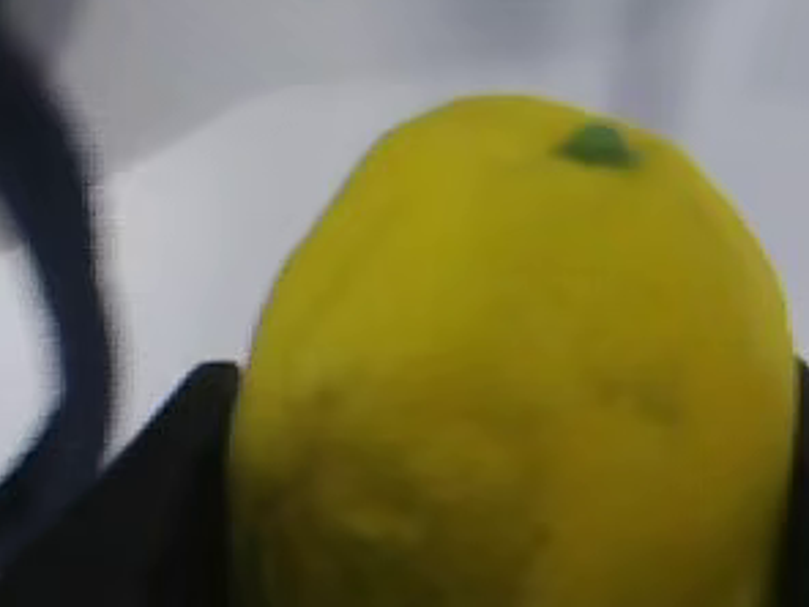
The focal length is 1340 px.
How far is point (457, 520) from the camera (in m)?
0.094
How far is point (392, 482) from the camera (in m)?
0.094
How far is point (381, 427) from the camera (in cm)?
9.4
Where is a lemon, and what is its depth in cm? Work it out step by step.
Location: (512, 436)
Opposite edges: (230, 483), (785, 483)
Apparent size = 785 - 230 = 555 px
Actual size: about 4.0 cm
Depth = focal length * actual size / apparent size = 1340 * 4.0 / 555 = 9.7 cm
